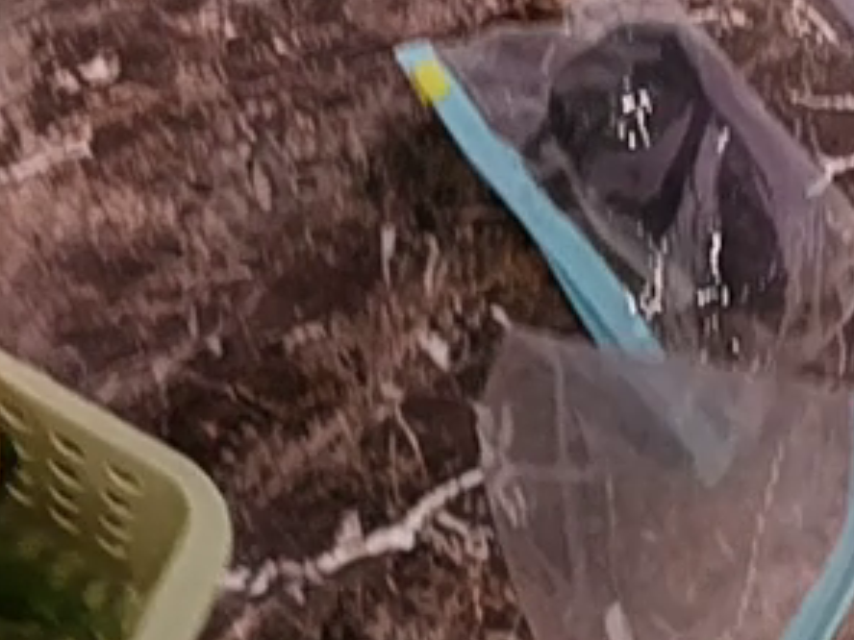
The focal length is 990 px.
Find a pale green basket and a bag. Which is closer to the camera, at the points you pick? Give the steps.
Pale green basket: pixel (119, 514), depth ≈ 22.3 cm
Bag: pixel (690, 226), depth ≈ 35.4 cm
Compare the depths: 22.3 < 35.4
Answer: pale green basket
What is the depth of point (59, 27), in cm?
32.4
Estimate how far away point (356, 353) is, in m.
0.327
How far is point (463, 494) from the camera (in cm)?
32.3
